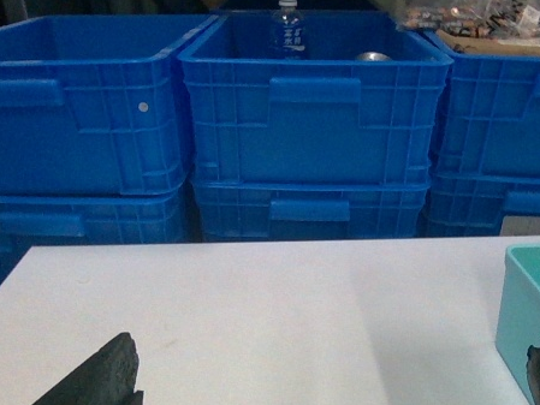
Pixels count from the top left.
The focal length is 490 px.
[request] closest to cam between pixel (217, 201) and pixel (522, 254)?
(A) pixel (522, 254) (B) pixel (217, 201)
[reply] A
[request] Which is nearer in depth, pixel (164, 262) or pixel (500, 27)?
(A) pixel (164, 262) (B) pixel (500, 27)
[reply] A
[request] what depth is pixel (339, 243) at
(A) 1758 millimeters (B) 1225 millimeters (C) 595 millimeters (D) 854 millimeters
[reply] C
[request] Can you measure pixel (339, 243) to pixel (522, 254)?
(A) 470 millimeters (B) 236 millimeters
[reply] B
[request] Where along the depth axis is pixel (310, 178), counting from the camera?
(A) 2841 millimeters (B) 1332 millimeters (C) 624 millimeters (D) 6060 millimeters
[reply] C
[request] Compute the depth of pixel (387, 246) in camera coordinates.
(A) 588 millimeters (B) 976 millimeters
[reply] A
